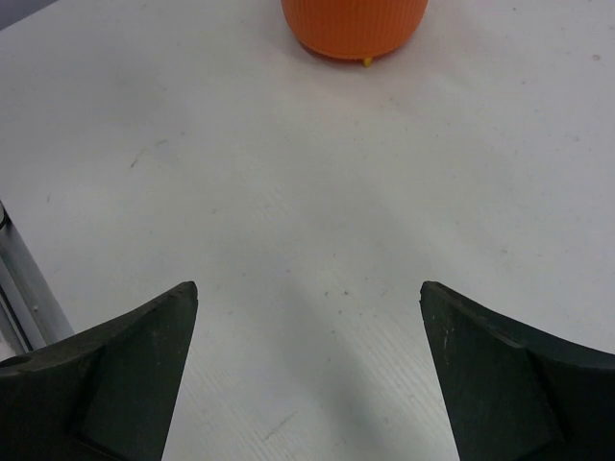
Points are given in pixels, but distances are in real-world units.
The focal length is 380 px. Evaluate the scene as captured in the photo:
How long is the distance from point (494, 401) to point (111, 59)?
0.468 meters

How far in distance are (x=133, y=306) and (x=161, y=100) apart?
20.8cm

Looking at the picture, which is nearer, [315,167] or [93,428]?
[93,428]

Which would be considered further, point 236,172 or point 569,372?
point 236,172

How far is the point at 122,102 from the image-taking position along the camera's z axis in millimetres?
381

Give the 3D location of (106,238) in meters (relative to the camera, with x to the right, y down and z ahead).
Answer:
(-0.179, 0.005, 0.326)

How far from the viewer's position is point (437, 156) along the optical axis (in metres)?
0.340

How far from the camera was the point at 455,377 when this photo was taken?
0.376 feet

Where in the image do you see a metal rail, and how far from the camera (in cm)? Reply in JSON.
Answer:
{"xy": [24, 298], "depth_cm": 30.5}

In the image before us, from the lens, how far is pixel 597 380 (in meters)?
0.058

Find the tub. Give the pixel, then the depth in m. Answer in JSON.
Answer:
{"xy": [355, 24], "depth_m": 0.325}

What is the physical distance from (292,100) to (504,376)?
33.5 cm

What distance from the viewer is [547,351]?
7.7 centimetres

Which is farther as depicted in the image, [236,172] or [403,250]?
[236,172]

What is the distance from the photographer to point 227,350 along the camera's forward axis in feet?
0.938

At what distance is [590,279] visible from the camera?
292mm

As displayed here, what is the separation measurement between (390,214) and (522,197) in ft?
0.375

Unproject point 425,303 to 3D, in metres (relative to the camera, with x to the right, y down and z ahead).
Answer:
(0.044, 0.027, 0.145)

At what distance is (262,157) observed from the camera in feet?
1.141
